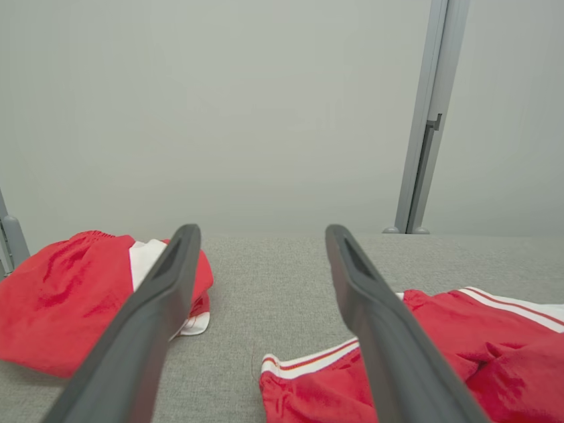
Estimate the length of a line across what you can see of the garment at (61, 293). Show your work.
Actual span ~ 13.8 cm
Opposite edges: (11, 361), (106, 234)
Span in the image = sqrt((106 - 11)**2 + (361 - 234)**2) = 159 px
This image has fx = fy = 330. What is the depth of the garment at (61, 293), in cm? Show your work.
Distance = focal length * actual span / span in the image = 330 * 13.8 / 159 = 28.6 cm
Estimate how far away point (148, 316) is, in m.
0.071
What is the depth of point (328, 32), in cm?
61.9
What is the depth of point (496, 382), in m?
0.209
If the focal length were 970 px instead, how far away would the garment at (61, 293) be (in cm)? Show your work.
Distance = focal length * actual span / span in the image = 970 * 13.8 / 159 = 84.2 cm
